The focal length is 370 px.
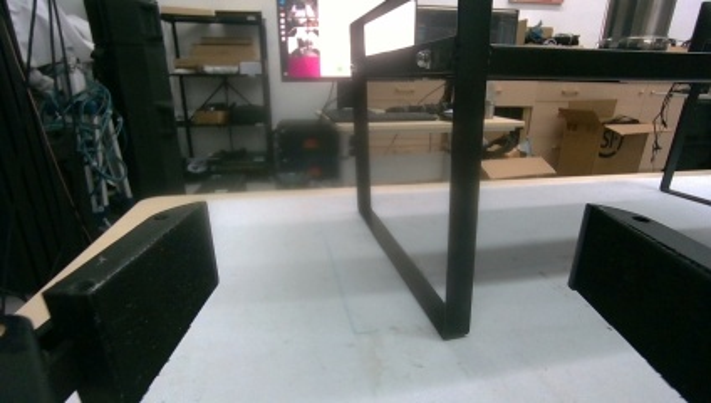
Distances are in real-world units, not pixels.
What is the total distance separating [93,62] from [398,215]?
2.266m

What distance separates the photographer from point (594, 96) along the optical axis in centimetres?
244.7

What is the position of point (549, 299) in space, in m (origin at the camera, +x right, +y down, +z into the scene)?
(0.127, 0.064, 0.238)

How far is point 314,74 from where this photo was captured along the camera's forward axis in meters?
1.592

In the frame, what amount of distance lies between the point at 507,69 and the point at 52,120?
219.3 centimetres

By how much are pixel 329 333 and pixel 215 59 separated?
2.941m

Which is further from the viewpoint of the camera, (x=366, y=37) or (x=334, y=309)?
(x=366, y=37)

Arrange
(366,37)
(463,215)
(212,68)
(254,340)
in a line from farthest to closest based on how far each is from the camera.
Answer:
1. (212,68)
2. (366,37)
3. (254,340)
4. (463,215)

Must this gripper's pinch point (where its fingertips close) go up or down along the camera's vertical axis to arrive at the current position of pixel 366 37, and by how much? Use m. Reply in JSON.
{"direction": "up", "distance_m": 0.156}

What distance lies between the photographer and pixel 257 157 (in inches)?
115.05

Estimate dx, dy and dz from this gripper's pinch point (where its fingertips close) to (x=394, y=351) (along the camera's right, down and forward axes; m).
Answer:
(0.011, 0.071, 0.078)

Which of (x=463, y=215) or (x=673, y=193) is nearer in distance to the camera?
(x=463, y=215)

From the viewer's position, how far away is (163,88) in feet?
6.840

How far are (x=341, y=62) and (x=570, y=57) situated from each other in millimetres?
1541

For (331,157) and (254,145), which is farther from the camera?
(254,145)

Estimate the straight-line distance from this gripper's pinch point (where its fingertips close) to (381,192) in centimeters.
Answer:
33.8

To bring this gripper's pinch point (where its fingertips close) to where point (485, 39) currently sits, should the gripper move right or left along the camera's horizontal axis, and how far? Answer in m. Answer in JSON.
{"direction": "right", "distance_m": 0.046}

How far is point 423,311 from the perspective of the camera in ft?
0.739

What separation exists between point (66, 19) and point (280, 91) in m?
1.452

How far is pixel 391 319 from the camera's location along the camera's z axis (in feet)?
0.711

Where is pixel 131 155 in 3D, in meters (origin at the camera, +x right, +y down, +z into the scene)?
(-1.257, -0.263, 2.028)

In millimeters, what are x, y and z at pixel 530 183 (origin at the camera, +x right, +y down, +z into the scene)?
(239, -25, 496)

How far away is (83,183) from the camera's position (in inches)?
65.30

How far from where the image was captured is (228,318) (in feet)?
0.717

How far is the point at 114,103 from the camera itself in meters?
1.962

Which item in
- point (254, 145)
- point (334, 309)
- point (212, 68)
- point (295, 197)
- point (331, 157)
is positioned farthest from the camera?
point (254, 145)

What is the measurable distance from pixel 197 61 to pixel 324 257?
2869mm
